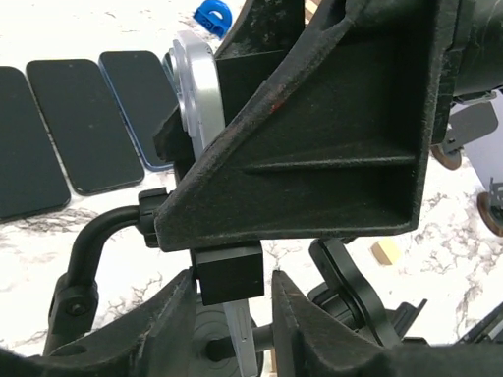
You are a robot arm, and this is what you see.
Query: Measured only along the gripper's pointing direction, how far away from the fingertips is the dark phone located at (x=135, y=75)?
(a) 486 millimetres
(b) 728 millimetres
(c) 325 millimetres
Result: c
Query: Is the dark phone located at (x=135, y=75) to your left, gripper-wise?
(a) Yes
(b) No
Result: a
